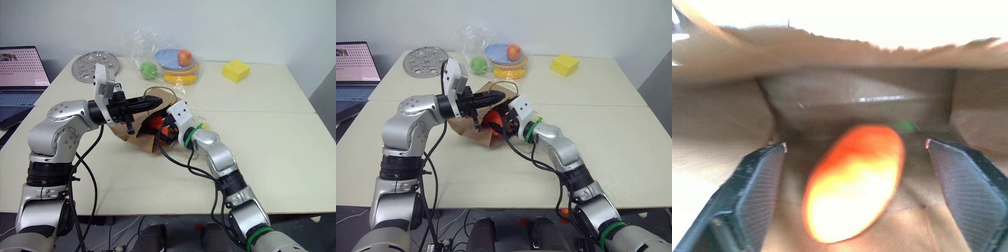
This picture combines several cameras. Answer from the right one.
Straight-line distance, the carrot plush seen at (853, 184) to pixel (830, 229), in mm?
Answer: 28
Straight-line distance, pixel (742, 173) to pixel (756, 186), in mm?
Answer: 7
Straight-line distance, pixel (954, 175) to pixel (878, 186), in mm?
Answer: 50
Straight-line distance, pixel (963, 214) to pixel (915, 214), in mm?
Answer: 59
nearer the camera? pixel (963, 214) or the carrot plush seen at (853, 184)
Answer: pixel (963, 214)
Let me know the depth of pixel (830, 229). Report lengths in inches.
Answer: 4.3
